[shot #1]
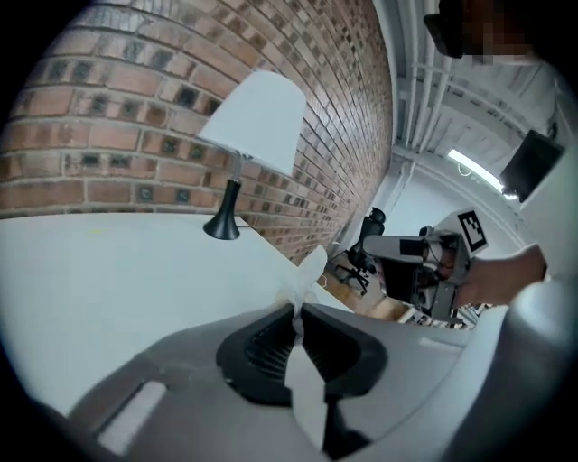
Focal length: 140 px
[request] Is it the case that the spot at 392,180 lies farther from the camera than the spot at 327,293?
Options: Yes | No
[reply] Yes
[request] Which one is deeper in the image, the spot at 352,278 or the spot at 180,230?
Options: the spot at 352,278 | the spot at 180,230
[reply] the spot at 352,278
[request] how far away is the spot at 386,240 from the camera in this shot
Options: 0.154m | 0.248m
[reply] 0.154m
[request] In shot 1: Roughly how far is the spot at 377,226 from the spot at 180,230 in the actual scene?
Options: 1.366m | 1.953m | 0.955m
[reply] 1.953m
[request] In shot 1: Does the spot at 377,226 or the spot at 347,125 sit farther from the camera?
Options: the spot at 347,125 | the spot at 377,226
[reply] the spot at 377,226
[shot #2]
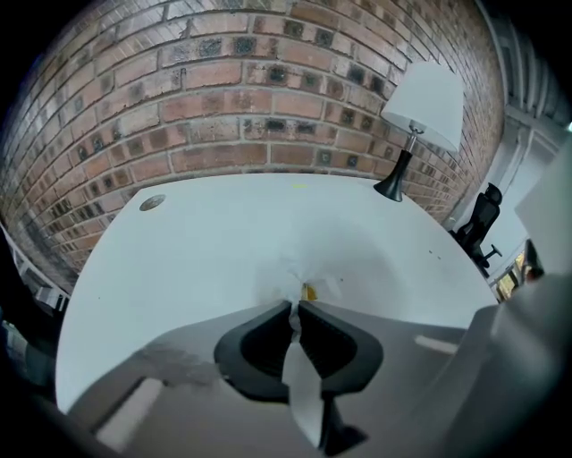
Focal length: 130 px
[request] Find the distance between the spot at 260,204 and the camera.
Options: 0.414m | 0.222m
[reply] 0.222m
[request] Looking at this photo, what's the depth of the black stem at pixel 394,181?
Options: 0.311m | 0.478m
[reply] 0.311m
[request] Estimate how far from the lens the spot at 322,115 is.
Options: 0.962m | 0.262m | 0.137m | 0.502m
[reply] 0.262m
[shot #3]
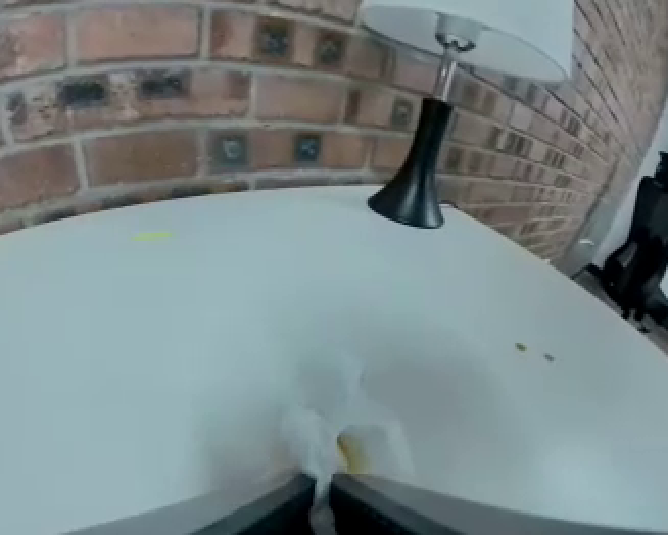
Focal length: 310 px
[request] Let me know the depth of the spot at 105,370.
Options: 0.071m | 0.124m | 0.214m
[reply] 0.124m
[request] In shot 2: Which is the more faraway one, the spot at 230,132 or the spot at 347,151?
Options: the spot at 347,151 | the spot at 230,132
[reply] the spot at 347,151
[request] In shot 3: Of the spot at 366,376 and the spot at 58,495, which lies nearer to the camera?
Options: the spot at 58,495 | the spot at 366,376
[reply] the spot at 58,495
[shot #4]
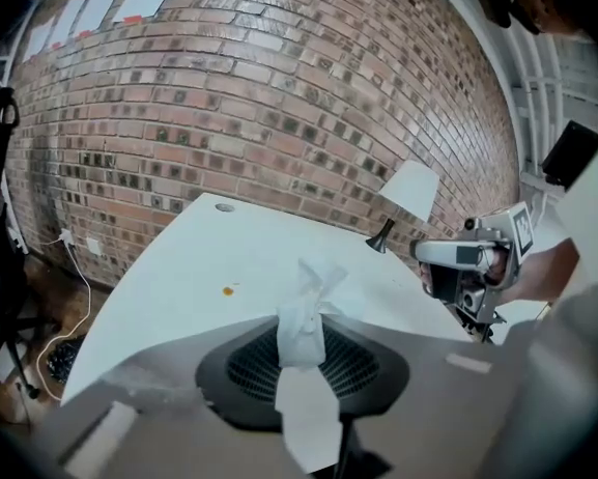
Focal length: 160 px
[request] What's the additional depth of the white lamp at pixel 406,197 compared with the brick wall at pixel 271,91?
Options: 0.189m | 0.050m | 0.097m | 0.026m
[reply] 0.097m
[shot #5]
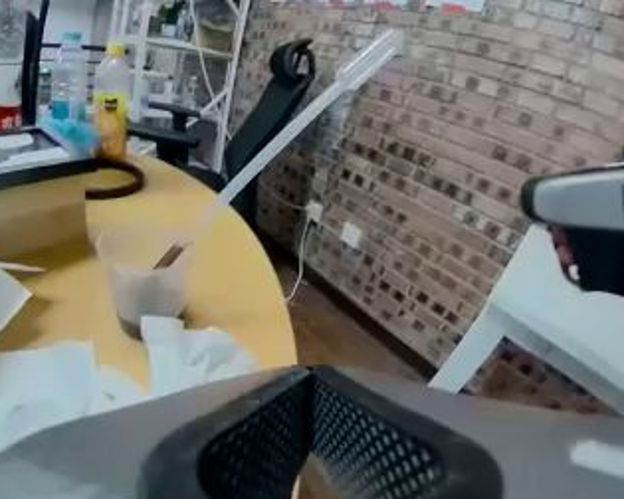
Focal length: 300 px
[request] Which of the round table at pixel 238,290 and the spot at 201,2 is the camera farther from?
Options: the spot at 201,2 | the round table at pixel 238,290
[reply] the spot at 201,2
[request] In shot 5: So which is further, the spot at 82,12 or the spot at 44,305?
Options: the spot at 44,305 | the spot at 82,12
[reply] the spot at 82,12
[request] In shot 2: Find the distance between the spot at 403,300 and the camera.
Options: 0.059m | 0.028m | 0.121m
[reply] 0.121m
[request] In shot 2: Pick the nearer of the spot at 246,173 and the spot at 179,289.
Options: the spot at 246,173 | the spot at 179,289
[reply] the spot at 179,289
